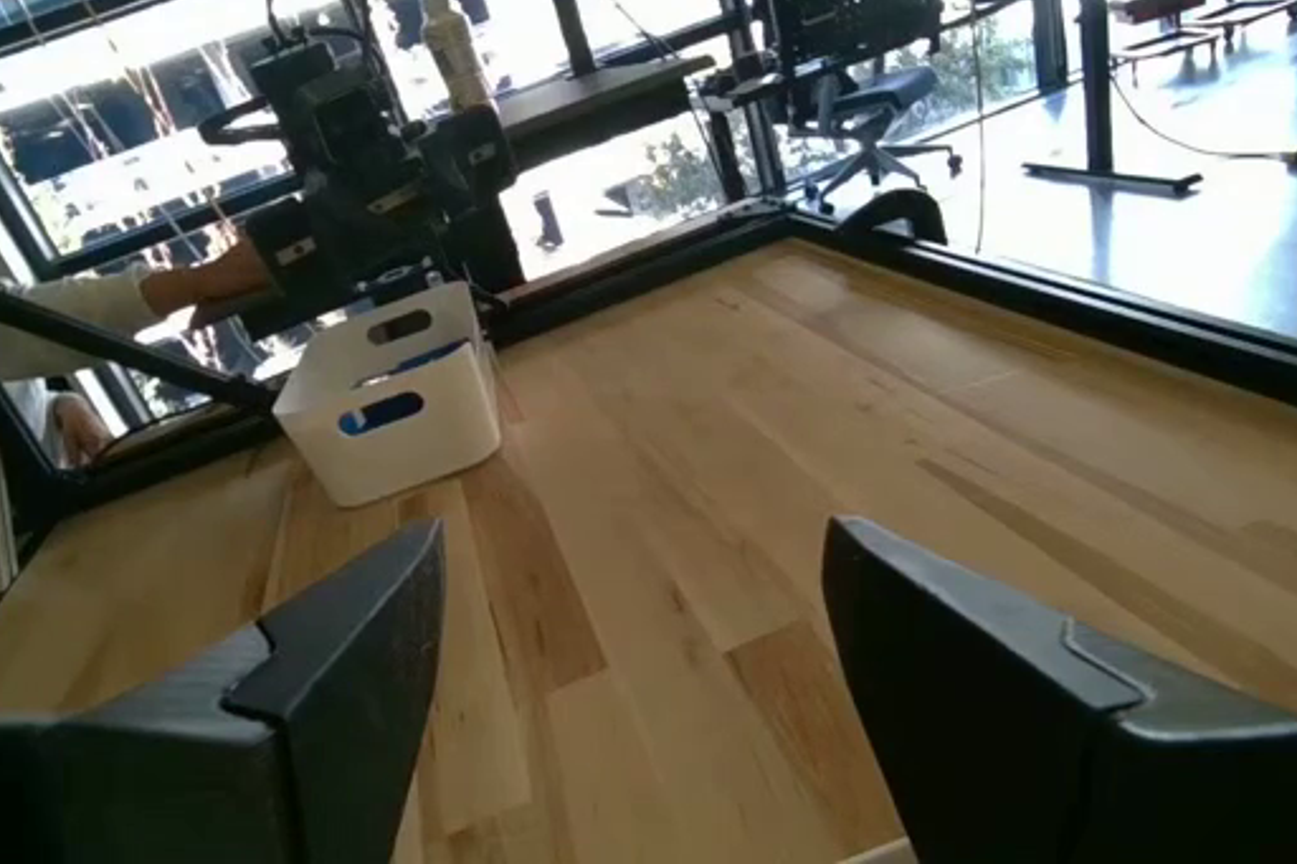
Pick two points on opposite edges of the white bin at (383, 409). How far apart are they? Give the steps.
Actual size ≈ 13.8 cm
Edge pixels: (288, 435), (489, 364)
Size in pixels = √((489 - 288)² + (435 - 364)²) = 213 px
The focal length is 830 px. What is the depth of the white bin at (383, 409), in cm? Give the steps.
Depth = focal length · actual size / size in pixels = 830 · 13.8 / 213 = 53.8 cm
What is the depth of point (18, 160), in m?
2.70
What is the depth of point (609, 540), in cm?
43.6
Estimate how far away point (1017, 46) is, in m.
4.11
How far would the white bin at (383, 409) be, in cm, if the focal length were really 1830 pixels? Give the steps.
Depth = focal length · actual size / size in pixels = 1830 · 13.8 / 213 = 118.6 cm
